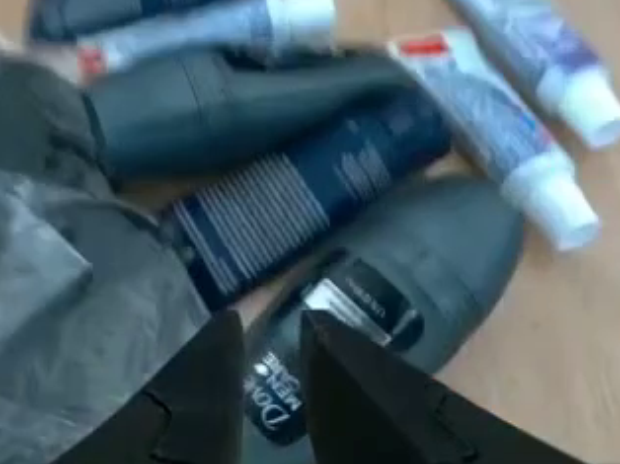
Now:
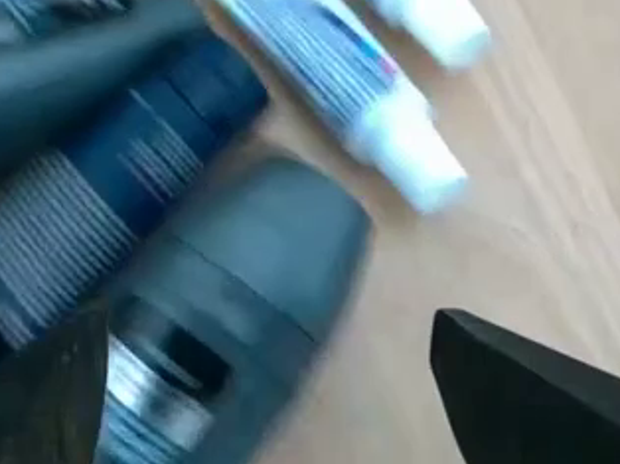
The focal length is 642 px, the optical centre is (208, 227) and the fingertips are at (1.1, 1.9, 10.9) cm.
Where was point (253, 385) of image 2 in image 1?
[431, 325]
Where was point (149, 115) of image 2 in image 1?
[357, 136]
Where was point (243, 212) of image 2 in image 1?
[436, 204]
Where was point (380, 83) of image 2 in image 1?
[534, 146]
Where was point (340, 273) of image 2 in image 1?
[499, 268]
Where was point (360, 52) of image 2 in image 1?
[520, 122]
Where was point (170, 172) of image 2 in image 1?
[366, 180]
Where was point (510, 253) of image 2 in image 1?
out of view
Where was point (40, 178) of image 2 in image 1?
[264, 170]
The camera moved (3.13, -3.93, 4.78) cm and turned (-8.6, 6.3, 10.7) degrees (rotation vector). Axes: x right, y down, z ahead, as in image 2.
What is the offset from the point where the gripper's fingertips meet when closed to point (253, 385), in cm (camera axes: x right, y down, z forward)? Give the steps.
Match in image 1: (431, 325)
Lens distortion: small
With the camera's turn undone = (431, 325) rotated by (8.6, -6.3, -10.7) degrees = (358, 192)
Shift in y = 192 - 385 = -193 px
Pixels from centre = 192 - 227 = -35 px
Depth = (focal length * move down - pixels from centre * move ahead) / shift = (642 * (-3.93) - (-35) * 4.78) / (-193) = (-2523.06 - (-167.3)) / (-193) = -2355.76 / (-193) = 12.2 cm
Right of the camera = (x - centre x) * depth / focal length = (253 - 208) * 12.2 / 642 = 0.9 cm
Down from the camera = (y - centre y) * depth / focal length = (385 - 227) * 12.2 / 642 = 3.0 cm
From the fingertips = (right, down, depth) - fingertips = (0.9, 3.0, 12.2) - (1.1, 1.9, 10.9) = (-0.2, 1.1, 1.3) cm
Is that point where the fingertips would close? maybe
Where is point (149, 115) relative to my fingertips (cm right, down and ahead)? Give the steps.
Match in image 1: (357, 136)
Lens distortion: small
With the camera's turn undone = (357, 136) rotated by (8.6, -6.3, -10.7) degrees = (260, 17)
Shift in x = 260 - 149 = 111 px
Pixels from centre = 260 - 208 = 52 px
Depth = (focal length * move right - pixels from centre * move ahead) / shift = (642 * 3.13 - 52 * 4.78) / 111 = (2009.46 - 248.56) / 111 = 1760.9 / 111 = 15.9 cm
Right of the camera = (x - centre x) * depth / focal length = (149 - 208) * 15.9 / 642 = -1.5 cm
Down from the camera = (y - centre y) * depth / focal length = (115 - 227) * 15.9 / 642 = -2.8 cm
From the fingertips = (right, down, depth) - fingertips = (-1.5, -2.8, 15.9) - (1.1, 1.9, 10.9) = (-2.6, -4.7, 5.0) cm
Is that point where the fingertips would close? no
